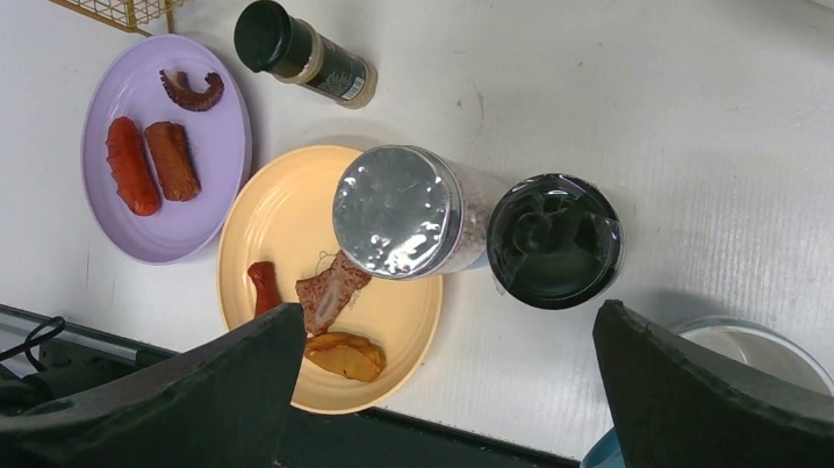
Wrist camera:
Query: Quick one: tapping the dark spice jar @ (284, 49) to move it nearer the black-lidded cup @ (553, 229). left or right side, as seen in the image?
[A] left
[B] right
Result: A
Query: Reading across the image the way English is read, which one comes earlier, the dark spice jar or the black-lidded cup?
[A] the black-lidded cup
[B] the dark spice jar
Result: B
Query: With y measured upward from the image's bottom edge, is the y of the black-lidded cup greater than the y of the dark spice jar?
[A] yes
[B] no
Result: B
